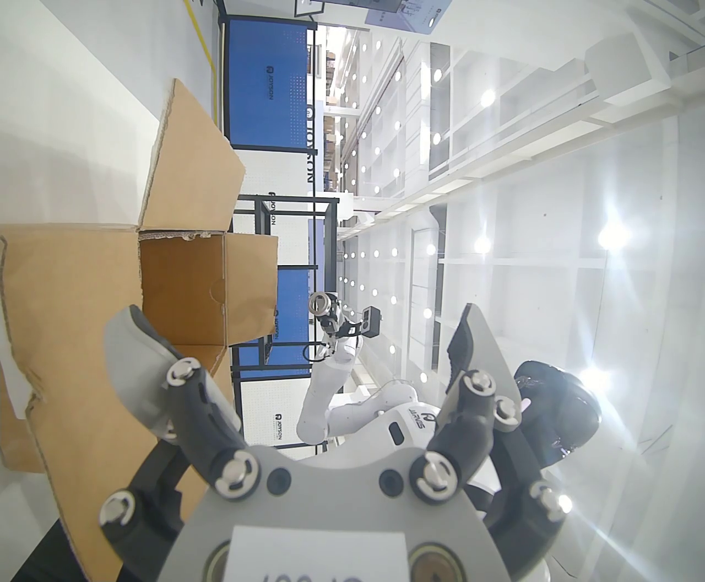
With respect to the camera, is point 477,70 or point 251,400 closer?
point 251,400

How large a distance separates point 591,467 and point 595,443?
1.032 feet

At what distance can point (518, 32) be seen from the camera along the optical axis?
264.4cm

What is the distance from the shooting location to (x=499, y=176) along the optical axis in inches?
180.67

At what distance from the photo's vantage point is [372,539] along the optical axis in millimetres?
50

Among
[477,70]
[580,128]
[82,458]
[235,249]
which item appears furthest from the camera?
[477,70]

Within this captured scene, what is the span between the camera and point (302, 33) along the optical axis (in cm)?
279.4

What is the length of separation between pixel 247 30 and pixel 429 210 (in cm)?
477.2

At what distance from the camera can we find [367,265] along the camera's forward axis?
7.778m

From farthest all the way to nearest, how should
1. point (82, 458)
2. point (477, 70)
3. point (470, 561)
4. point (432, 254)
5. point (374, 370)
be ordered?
point (374, 370)
point (432, 254)
point (477, 70)
point (82, 458)
point (470, 561)

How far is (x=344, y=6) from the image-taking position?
2541 millimetres

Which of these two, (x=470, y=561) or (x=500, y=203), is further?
(x=500, y=203)

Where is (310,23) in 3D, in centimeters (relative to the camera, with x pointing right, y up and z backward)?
(-29.8, 305.6, -278.2)

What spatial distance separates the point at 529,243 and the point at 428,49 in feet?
13.045

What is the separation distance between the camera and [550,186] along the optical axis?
385.8 centimetres

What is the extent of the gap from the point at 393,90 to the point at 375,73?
54.9 centimetres

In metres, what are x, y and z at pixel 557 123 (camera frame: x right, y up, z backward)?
(3.094, 2.425, -3.457)

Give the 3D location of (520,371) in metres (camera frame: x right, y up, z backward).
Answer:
(0.447, -0.185, -0.627)

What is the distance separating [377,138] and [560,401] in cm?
750.3

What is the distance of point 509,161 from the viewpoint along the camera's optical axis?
14.054ft

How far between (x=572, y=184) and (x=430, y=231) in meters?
2.718

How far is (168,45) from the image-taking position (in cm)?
166.0

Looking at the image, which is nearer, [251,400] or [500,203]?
[251,400]
